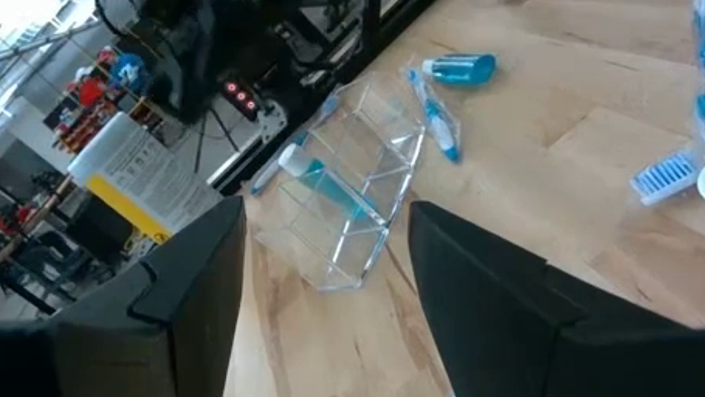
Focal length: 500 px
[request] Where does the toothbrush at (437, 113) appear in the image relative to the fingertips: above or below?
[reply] above
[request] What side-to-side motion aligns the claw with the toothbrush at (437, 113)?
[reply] right by 10.2 centimeters
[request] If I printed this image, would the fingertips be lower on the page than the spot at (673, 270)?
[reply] no
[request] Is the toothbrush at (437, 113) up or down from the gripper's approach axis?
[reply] down
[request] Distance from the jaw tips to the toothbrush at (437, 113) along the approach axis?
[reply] 25.0 centimeters
